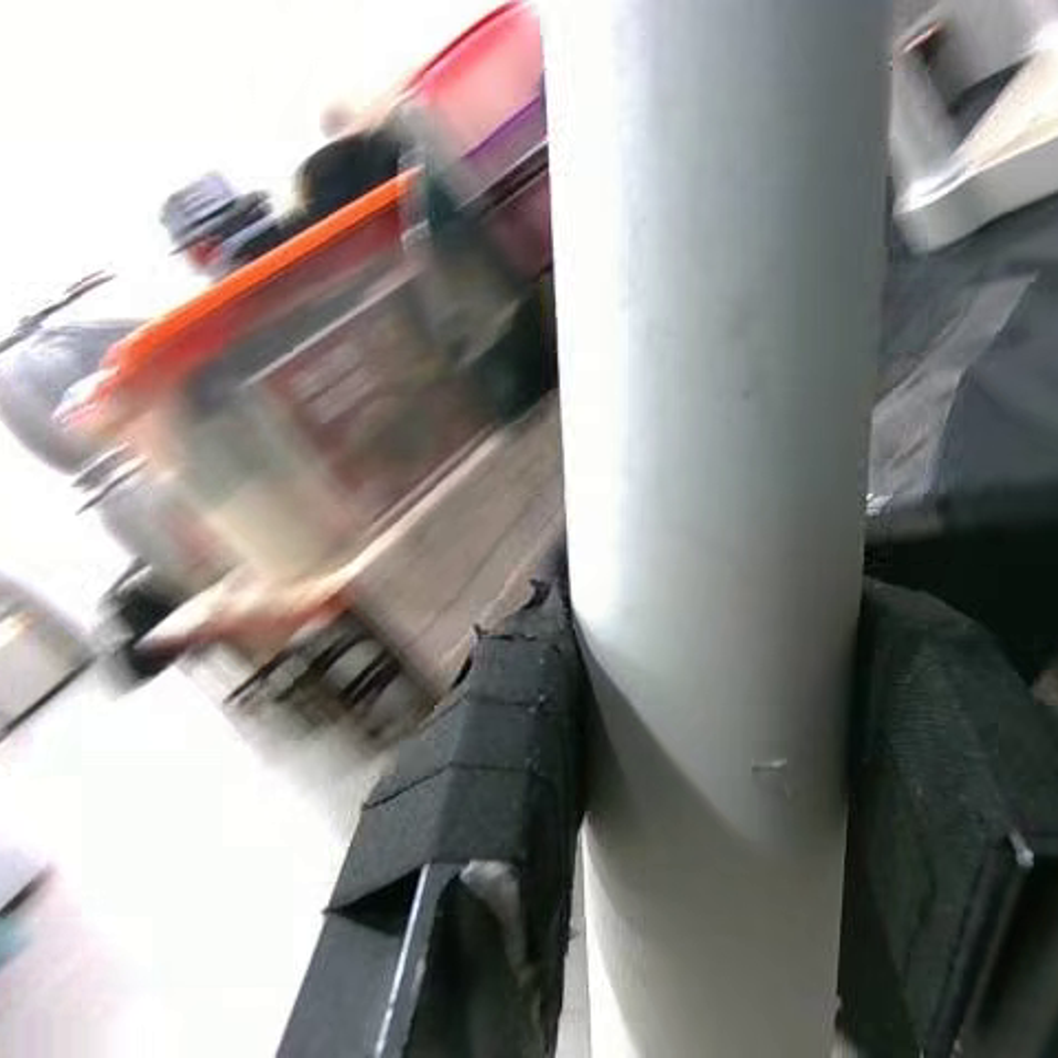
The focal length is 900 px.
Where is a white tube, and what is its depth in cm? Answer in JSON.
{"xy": [717, 126], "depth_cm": 6.8}
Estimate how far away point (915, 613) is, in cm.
8.3
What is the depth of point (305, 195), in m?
1.011
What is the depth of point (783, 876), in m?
0.087
